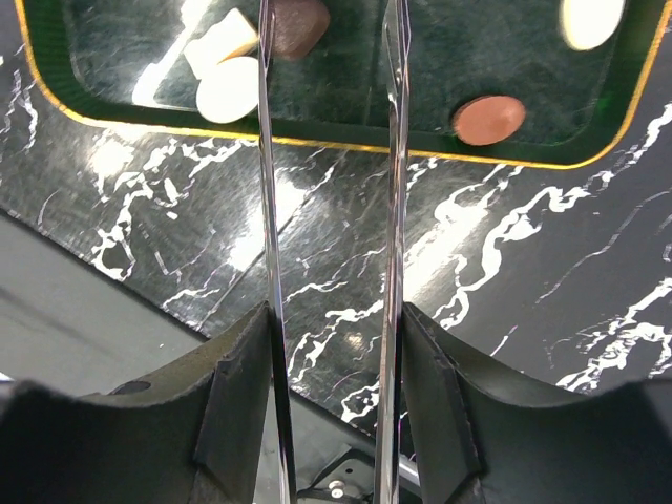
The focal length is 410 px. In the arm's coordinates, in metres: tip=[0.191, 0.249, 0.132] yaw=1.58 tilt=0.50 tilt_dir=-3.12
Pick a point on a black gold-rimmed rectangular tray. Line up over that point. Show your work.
Black gold-rimmed rectangular tray: pixel (108, 62)
Spot straight below the gripper: (338, 216)
Offset right in the picture ≈ -0.125 m
Offset up in the picture ≈ 0.091 m
Picture right, in the arm's axes = (cos(yaw), sin(yaw)) = (cos(1.58), sin(1.58)) = (-0.009, 1.000)
Picture up, in the arm's axes = (-sin(yaw), cos(yaw)) = (-1.000, -0.009)
Move = offset right × picture right + offset up × picture up = -0.125 × (-0.009, 1.000) + 0.091 × (-1.000, -0.009) = (-0.090, -0.126) m
Target = tip + move = (0.191, 0.249) + (-0.090, -0.126) = (0.101, 0.123) m
Distance to move = √((-0.090)² + (-0.126)²) = 0.155 m
Already lined up (within 0.02 m)? 0.155 ≥ 0.02, so no
